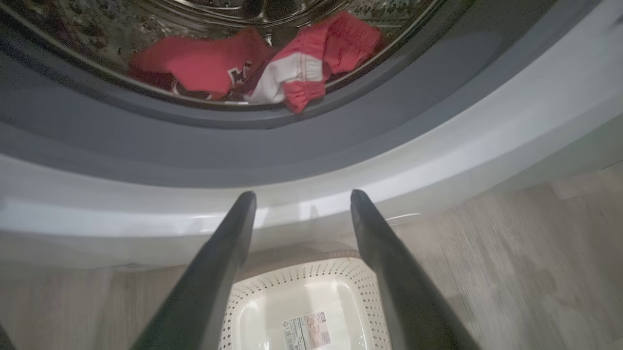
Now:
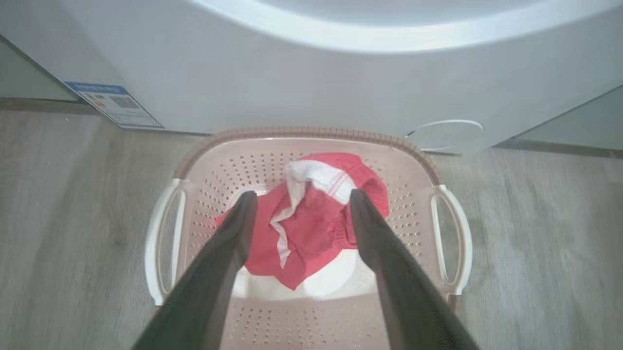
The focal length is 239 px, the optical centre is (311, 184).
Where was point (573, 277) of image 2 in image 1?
[548, 299]
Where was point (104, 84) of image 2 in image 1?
[122, 262]
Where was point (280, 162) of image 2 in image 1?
[273, 278]
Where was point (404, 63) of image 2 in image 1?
[345, 212]
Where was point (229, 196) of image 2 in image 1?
[236, 311]
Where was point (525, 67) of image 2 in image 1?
[432, 192]
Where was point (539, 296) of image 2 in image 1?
[522, 326]
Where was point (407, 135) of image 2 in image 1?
hidden
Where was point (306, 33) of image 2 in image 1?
[270, 217]
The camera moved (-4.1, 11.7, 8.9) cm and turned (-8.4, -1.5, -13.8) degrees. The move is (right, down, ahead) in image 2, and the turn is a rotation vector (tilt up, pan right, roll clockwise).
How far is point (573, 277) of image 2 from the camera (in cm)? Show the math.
In image 1: (548, 299)
Lens distortion: too large to triangulate
Depth by eye ≈ 43.0 cm
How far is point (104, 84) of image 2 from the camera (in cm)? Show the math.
In image 1: (122, 262)
Lens distortion: too large to triangulate
Depth by eye ≈ 27.7 cm
